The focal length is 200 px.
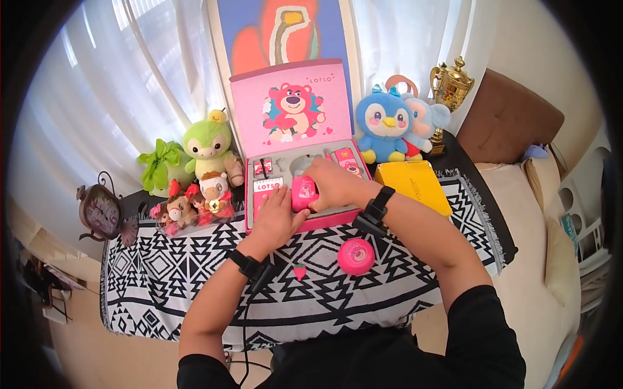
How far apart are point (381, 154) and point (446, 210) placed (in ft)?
0.800

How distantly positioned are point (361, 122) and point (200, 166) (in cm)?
47.6

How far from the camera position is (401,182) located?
0.473 m

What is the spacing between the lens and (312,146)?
55.9 cm

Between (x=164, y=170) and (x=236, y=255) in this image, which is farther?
(x=164, y=170)

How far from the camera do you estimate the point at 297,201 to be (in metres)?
0.429

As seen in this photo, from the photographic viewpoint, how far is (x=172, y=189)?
0.463 meters

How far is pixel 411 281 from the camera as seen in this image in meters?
0.404

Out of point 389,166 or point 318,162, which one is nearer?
point 318,162

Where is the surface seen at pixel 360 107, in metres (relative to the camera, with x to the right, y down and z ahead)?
(0.132, -0.260, 0.485)

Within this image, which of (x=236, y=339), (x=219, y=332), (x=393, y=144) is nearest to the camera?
(x=219, y=332)

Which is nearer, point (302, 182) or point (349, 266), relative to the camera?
point (349, 266)

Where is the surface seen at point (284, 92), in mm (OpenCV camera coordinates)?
(-74, -298, 476)

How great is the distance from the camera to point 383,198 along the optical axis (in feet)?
1.068

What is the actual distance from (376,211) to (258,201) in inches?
11.46

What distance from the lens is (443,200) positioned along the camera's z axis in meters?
0.436

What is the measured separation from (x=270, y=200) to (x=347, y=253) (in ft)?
0.682

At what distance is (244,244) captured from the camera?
35.7 centimetres

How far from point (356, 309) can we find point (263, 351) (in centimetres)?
91.3

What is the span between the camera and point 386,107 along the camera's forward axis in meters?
0.446

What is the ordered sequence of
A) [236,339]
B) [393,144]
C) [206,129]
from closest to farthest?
[236,339] < [206,129] < [393,144]

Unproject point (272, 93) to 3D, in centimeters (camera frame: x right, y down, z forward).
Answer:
(-10.5, -29.7, 47.4)

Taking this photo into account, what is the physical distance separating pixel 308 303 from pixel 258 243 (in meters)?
0.181
